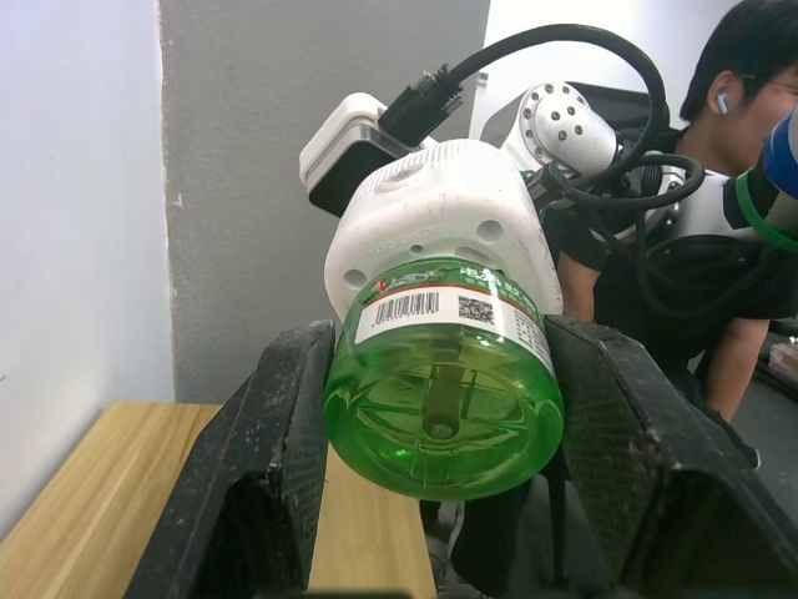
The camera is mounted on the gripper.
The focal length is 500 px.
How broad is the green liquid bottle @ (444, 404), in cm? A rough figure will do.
4 centimeters
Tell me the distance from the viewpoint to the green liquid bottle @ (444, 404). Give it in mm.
83 millimeters
